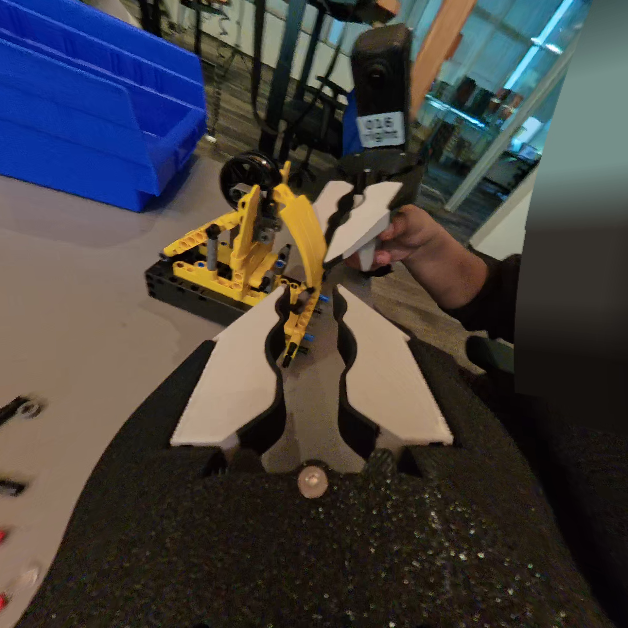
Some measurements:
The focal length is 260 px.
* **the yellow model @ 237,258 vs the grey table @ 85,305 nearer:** The yellow model
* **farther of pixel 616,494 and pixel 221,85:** Pixel 221,85
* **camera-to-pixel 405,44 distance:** 18.3 centimetres
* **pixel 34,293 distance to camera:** 17.2 centimetres
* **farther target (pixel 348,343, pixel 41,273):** Pixel 41,273
